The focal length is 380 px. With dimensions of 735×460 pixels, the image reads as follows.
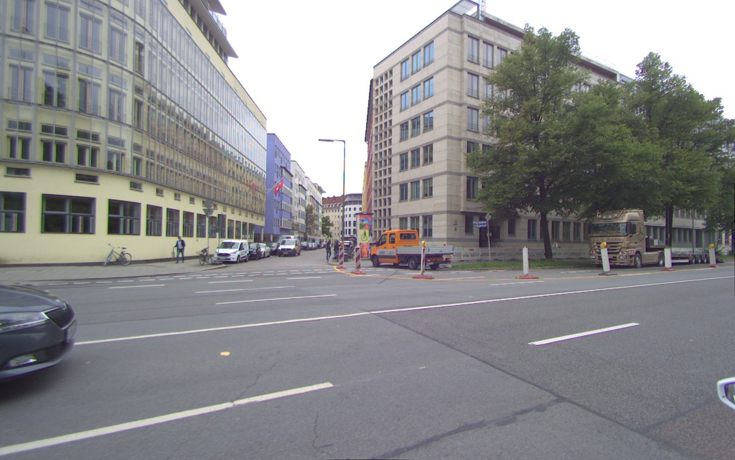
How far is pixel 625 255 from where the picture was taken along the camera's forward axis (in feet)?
80.4

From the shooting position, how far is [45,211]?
1941 cm

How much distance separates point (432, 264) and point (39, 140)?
71.9ft

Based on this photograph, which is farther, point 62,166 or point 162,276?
point 62,166

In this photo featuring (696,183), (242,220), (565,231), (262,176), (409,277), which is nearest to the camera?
(409,277)

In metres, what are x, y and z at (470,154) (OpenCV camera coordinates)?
(7.62, -5.69, 28.61)

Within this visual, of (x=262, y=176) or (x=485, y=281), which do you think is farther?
(x=262, y=176)

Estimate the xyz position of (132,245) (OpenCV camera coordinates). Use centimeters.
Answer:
(-1441, 73, 2283)

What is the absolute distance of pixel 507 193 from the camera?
25689 millimetres

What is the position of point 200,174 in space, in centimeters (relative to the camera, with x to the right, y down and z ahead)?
(-1434, -473, 3175)

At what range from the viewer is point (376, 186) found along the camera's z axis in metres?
42.6

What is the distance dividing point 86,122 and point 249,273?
510 inches

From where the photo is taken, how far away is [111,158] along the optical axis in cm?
2150

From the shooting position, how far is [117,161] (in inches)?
843

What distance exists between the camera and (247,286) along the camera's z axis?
11.4m

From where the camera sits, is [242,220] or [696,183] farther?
[242,220]

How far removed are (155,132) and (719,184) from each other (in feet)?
161

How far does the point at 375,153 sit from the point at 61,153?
28431mm

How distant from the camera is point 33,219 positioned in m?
18.9

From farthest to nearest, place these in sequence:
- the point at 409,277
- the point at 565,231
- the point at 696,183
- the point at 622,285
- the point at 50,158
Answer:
the point at 565,231, the point at 696,183, the point at 50,158, the point at 409,277, the point at 622,285

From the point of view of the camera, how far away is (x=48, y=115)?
1920 centimetres

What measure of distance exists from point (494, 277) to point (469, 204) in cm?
1981

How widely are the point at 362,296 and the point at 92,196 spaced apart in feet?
64.0
